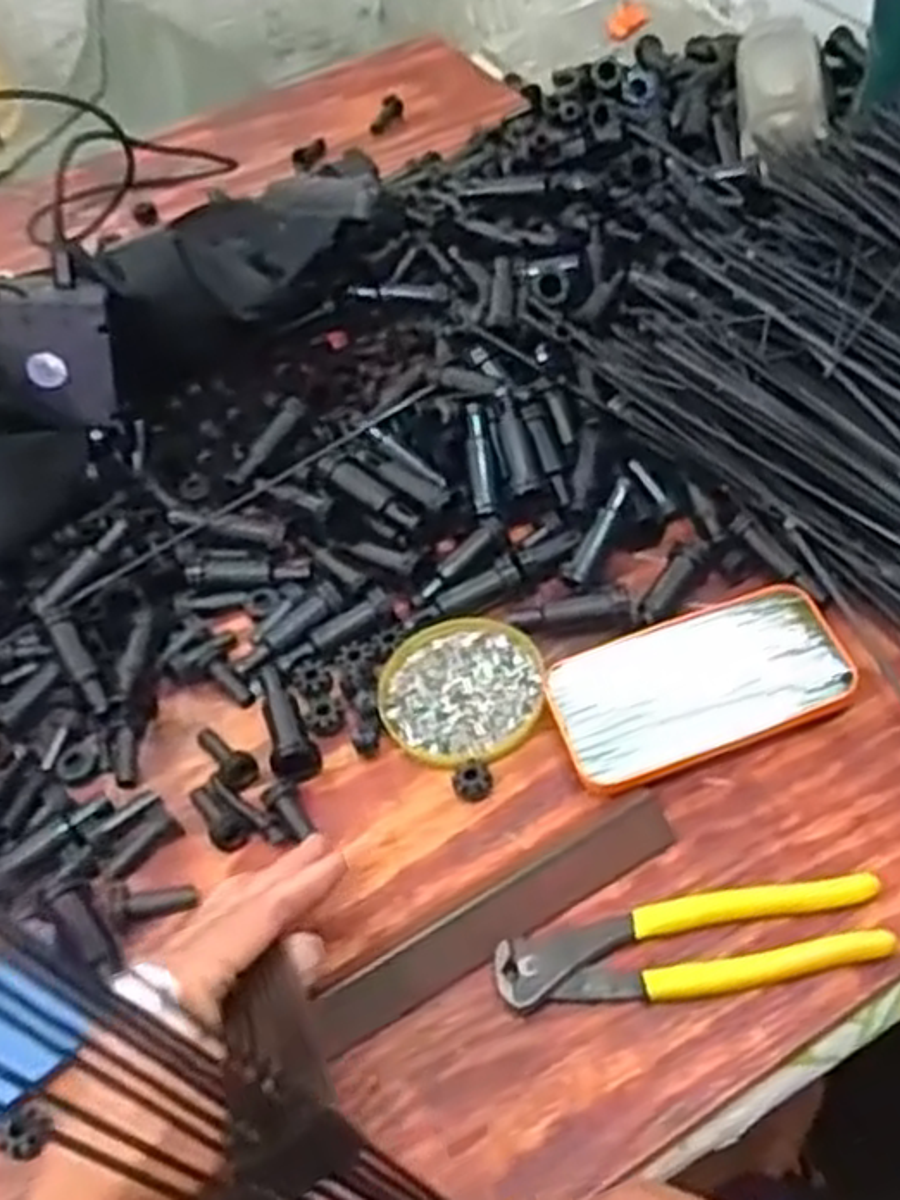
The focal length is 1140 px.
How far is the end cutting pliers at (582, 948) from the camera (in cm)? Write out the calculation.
Edge pixels: (494, 968), (882, 891)
Physical span across the line of sight: about 16.8 cm
Span in the image = sqrt((882 - 494)^2 + (968 - 891)^2) = 396 px
Distance from the camera = focal length * physical span / span in the image = 1140 * 16.8 / 396 = 48.4 cm
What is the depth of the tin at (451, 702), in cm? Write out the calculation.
Edge pixels: (376, 693), (545, 693)
Physical span across the line of sight: about 8.6 cm
Span in the image = 545 - 376 = 169 px
Distance from the camera = focal length * physical span / span in the image = 1140 * 8.6 / 169 = 58.0 cm
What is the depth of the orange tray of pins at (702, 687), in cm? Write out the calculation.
Edge pixels: (562, 740), (838, 638)
Physical span across the line of sight: about 14.5 cm
Span in the image = sqrt((838 - 562)^2 + (740 - 638)^2) = 294 px
Distance from the camera = focal length * physical span / span in the image = 1140 * 14.5 / 294 = 56.2 cm
